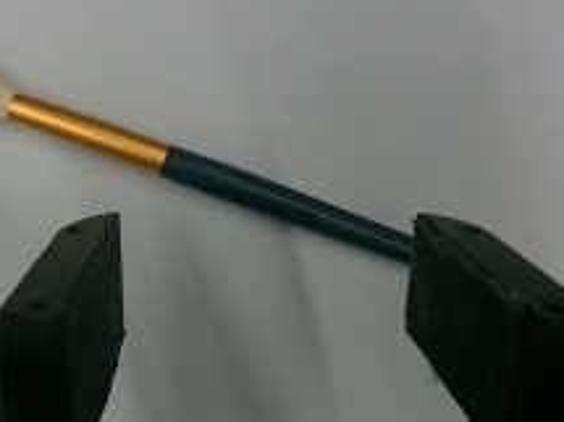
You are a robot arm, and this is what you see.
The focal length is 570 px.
Query: Q: distance between the brush @ (187, 158) and the surface at (381, 307) in millimeters? A rough figure will do.
Result: 59 mm
Query: Range to the brush @ (187, 158) in millimeters? A rough figure will do.
Result: 126 mm
Query: Please compute the straight-line distance between the surface at (224, 313) and the surface at (279, 381). I need it in millimeters. A rough figure will do.
Result: 21 mm
Query: Is it more than 200 mm from the camera to the surface at (302, 79)? (Y/N)
Result: N
Query: Let me check the distance from the surface at (302, 79) to the surface at (253, 98). I need it in millimeters. A rough figure will do.
Result: 13 mm
Query: How far back from the lens is the surface at (268, 247) in millimeters? A rough figure will do.
Result: 135 mm
Query: What distance separates the surface at (224, 313) from the camera in millimeters? A rough figure will do.
Result: 133 mm
Query: What's the camera depth reading for the surface at (279, 381) in millimeters? A rough figure will do.
Result: 136 mm
